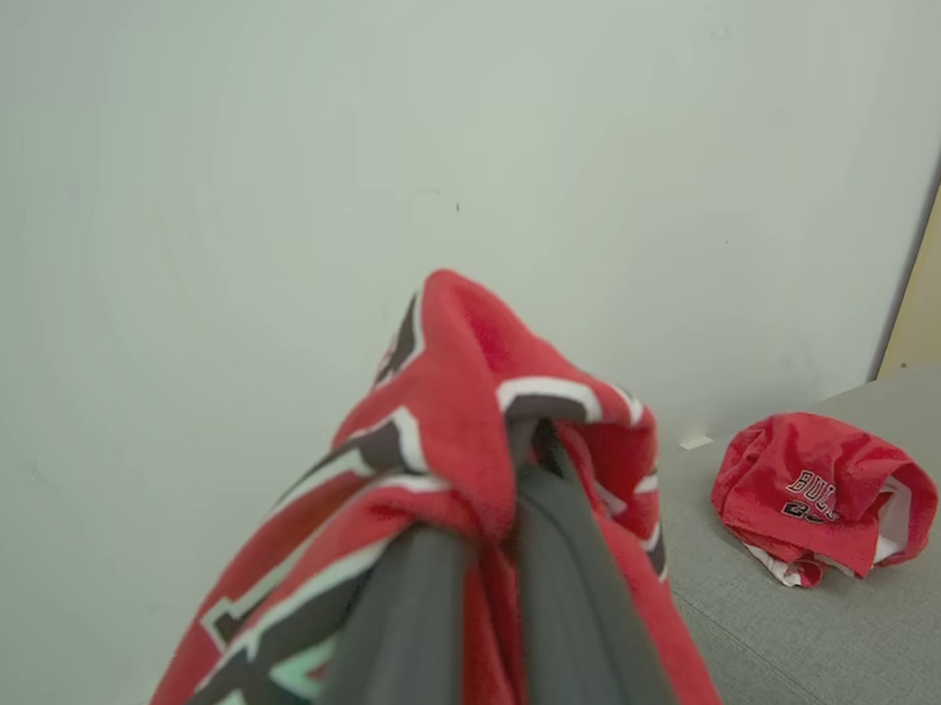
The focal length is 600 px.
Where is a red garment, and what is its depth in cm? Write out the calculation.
Position in the image: (824, 495)
Opposite edges: (792, 584), (853, 428)
Span in pixels = √((853 − 792)² + (584 − 428)²) = 168 px
Real span ≈ 14.2 cm
Depth = focal length × real span ÷ span in pixels = 600 × 14.2 ÷ 168 = 50.7 cm
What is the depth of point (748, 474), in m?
0.543
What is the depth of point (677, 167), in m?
0.842
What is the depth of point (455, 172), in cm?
64.4
